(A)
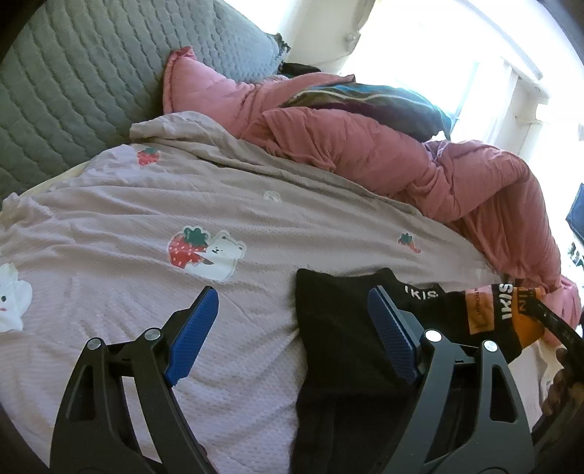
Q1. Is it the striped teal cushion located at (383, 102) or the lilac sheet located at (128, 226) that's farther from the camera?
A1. the striped teal cushion

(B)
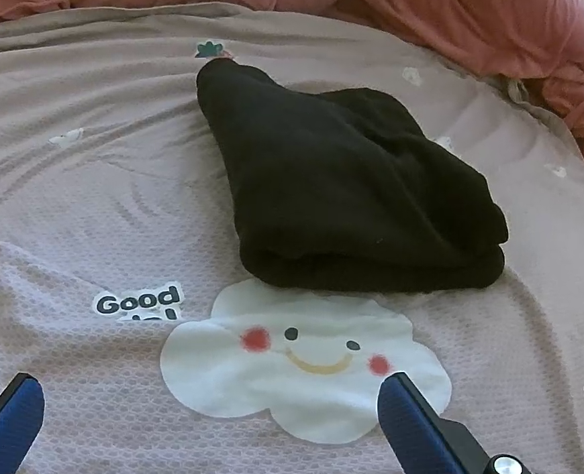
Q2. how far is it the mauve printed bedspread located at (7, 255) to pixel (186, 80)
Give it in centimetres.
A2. 27.9 cm

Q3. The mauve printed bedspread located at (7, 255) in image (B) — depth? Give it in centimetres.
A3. 20.4 cm

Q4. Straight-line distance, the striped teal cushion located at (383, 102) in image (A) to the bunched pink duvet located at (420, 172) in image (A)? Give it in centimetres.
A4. 21.5 cm

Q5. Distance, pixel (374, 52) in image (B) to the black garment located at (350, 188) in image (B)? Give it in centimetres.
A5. 41.6 cm

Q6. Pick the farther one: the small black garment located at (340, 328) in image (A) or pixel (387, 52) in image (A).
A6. pixel (387, 52) in image (A)

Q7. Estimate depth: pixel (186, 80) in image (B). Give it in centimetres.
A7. 41.0 cm

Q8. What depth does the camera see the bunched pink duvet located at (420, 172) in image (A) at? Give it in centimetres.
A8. 50.6 cm

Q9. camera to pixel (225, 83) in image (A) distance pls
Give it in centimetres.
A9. 54.6 cm

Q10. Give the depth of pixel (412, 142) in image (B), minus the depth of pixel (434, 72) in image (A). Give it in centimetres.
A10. -170.5 cm

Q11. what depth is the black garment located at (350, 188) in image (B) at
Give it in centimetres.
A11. 26.1 cm

